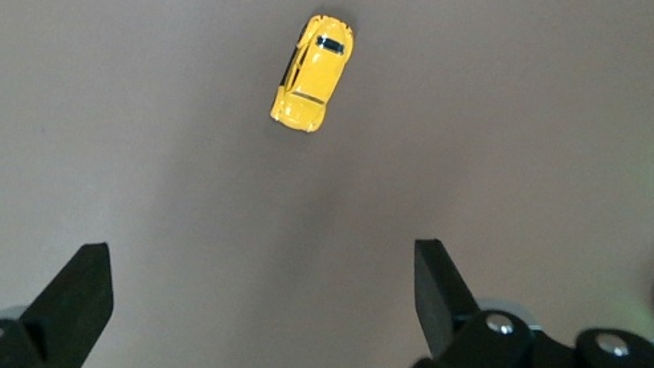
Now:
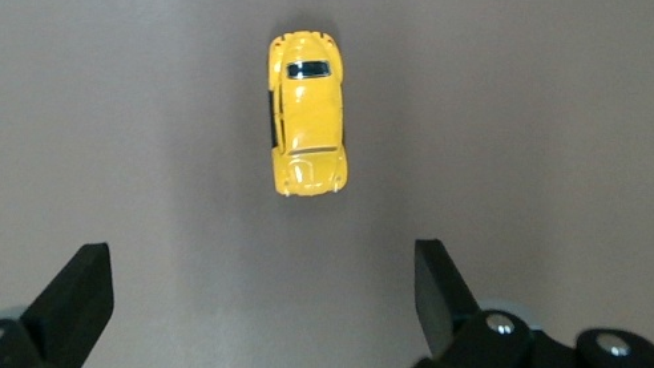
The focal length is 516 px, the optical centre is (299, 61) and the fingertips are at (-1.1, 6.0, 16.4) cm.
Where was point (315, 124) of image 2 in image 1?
[318, 81]
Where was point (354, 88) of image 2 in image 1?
[350, 70]
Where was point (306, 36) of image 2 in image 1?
[337, 23]
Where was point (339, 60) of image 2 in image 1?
[351, 47]
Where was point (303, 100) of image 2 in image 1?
[317, 63]
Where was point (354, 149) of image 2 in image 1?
[331, 110]
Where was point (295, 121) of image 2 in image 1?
[306, 73]
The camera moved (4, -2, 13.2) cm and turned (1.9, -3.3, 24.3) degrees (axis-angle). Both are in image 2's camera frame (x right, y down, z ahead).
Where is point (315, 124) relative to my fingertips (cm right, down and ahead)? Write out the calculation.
Same point in image 1: (318, 81)
Lens distortion: small
With the camera's turn undone = (318, 81) rotated by (-1.9, 3.3, -24.3) degrees = (357, 82)
Parallax in x = 357 - 315 = 42 px
Pixels from centre = 357 - 299 = 58 px
Depth = (focal length * move right - pixels from centre * move ahead) / parallax = (516 * 4 - 58 * 13.2) / 42 = (2064 - 765.6) / 42 = 1298.4 / 42 = 30.9 cm
Right of the camera = (x - centre x) * depth / focal length = (315 - 299) * 30.9 / 516 = 1.0 cm
Down from the camera = (y - centre y) * depth / focal length = (124 - 61) * 30.9 / 516 = 3.8 cm
From the fingertips = (right, down, depth) - fingertips = (1.0, 3.8, 30.9) - (-1.1, 6.0, 16.4) = (2.1, -2.2, 14.5) cm
Between the fingers? no
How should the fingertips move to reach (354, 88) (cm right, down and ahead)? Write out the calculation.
Same point in image 1: (350, 70)
Lens distortion: small
With the camera's turn undone = (350, 70) rotated by (-1.9, 3.3, -24.3) degrees = (382, 59)
Parallax in y = 59 - 88 = -29 px
Pixels from centre = 59 - 61 = -2 px
Depth = (focal length * move down - pixels from centre * move ahead) / parallax = (516 * (-2) - (-2) * 13.2) / (-29) = (-1032 - (-26.4)) / (-29) = -1005.6 / (-29) = 34.7 cm
Right of the camera = (x - centre x) * depth / focal length = (354 - 299) * 34.7 / 516 = 3.7 cm
Down from the camera = (y - centre y) * depth / focal length = (88 - 61) * 34.7 / 516 = 1.8 cm
From the fingertips = (right, down, depth) - fingertips = (3.7, 1.8, 34.7) - (-1.1, 6.0, 16.4) = (4.8, -4.2, 18.3) cm
Between the fingers? no
